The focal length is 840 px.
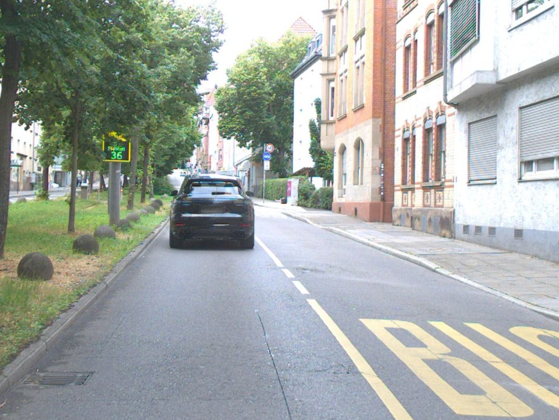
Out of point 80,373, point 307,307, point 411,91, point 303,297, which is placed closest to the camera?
point 80,373

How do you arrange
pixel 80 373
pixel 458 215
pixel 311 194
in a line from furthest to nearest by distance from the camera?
pixel 311 194 > pixel 458 215 > pixel 80 373

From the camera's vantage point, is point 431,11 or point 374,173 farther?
point 374,173

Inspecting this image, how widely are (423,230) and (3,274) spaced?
56.1 ft

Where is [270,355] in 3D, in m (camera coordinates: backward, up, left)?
(-7.63, -1.24, 0.08)

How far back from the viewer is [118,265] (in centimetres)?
1409

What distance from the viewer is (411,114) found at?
29.8 meters

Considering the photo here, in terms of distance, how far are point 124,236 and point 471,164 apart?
918 centimetres

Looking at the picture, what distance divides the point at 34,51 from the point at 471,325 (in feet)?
27.0

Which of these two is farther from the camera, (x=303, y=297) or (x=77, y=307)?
(x=303, y=297)

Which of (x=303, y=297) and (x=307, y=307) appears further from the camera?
(x=303, y=297)

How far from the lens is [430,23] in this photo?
26581 mm

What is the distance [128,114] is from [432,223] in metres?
9.87

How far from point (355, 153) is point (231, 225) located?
21186mm

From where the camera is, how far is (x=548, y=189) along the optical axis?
1727 cm

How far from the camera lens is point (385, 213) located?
35.1m

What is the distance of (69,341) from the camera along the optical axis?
809 centimetres

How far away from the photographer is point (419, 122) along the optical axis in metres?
27.7

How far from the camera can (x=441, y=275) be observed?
603 inches

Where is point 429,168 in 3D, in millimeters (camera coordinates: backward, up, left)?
(-26969, 1242, -4739)

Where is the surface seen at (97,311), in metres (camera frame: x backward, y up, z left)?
(-9.98, -1.15, 2.17)

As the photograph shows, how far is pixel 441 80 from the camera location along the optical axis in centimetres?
2506

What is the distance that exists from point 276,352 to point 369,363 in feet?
2.99
